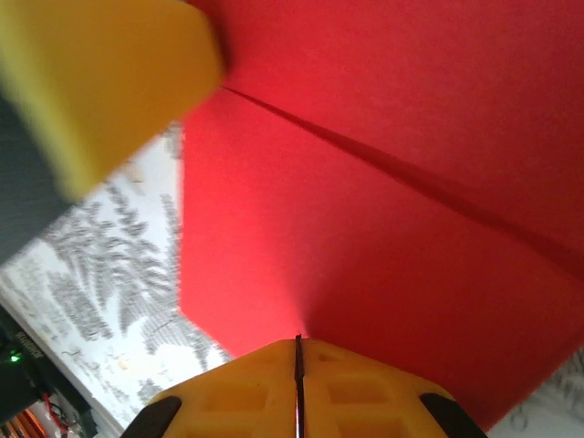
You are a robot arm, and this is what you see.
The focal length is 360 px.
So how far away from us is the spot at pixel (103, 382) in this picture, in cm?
25.3
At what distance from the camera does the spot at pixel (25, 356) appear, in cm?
35.1
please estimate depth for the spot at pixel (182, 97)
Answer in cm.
6.8
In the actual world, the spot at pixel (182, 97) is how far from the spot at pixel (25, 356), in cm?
40.9
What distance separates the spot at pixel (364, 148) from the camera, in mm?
66
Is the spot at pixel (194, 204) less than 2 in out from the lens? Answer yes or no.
no
